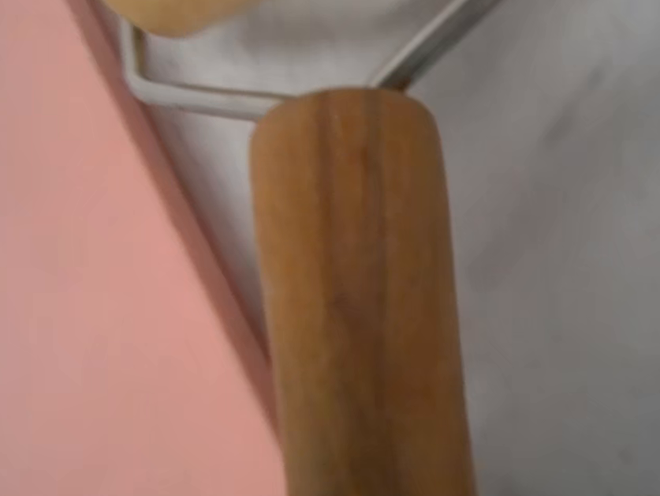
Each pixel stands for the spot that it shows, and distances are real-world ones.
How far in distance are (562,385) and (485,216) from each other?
33 millimetres

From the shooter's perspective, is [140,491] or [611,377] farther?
[140,491]

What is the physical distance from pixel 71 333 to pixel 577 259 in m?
0.15

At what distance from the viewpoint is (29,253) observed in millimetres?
185

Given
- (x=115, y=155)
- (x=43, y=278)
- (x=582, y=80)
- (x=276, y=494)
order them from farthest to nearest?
(x=43, y=278)
(x=115, y=155)
(x=276, y=494)
(x=582, y=80)

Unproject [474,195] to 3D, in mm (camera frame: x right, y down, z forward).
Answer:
(29, -10, 101)

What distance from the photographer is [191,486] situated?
0.14 metres

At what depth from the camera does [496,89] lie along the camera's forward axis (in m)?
0.10

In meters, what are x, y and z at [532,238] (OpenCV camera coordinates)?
(0.039, -0.002, 0.095)

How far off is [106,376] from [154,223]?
46 mm

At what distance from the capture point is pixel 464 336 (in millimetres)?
105

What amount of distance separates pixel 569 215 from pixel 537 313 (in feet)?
0.06

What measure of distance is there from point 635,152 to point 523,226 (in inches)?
0.91

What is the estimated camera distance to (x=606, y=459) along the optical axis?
0.291ft

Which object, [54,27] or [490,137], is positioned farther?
[54,27]

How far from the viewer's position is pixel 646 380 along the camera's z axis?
0.276ft

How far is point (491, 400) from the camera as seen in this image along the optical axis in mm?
102

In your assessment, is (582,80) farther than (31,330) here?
No

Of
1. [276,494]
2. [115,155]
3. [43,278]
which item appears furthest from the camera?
[43,278]

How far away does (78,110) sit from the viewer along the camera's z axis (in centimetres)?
16.4

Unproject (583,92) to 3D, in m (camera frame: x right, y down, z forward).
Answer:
(0.045, -0.026, 0.087)

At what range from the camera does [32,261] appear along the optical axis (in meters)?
0.18

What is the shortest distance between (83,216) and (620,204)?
144 millimetres
